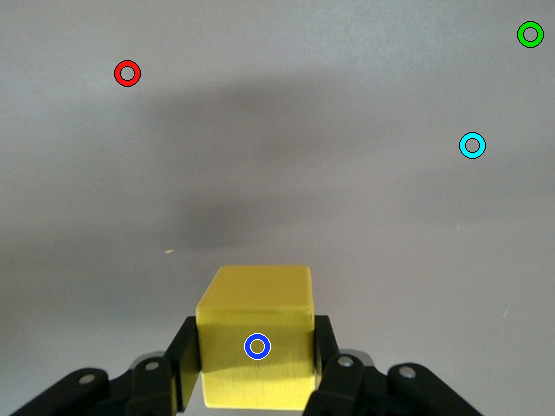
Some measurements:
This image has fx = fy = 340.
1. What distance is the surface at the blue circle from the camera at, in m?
around 0.14 m
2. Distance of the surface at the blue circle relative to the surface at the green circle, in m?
around 0.32 m
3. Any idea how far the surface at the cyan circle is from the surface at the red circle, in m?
around 0.33 m
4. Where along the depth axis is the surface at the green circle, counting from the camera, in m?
around 0.27 m
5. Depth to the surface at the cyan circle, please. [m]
around 0.31 m
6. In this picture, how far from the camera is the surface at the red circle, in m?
around 0.31 m
